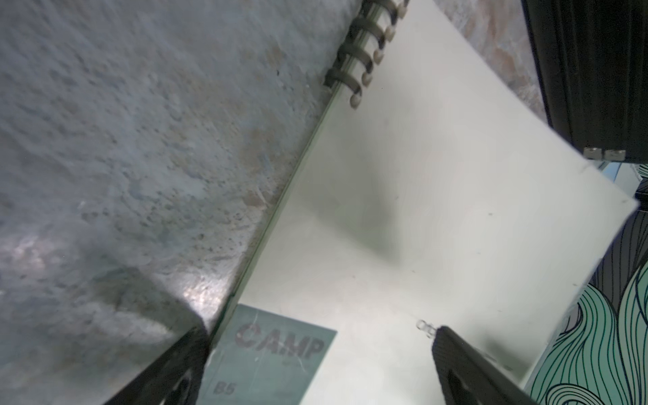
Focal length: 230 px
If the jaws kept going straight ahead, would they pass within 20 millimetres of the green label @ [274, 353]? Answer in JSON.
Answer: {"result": false}
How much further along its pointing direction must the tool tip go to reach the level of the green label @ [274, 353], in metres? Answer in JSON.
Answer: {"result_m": 0.005}
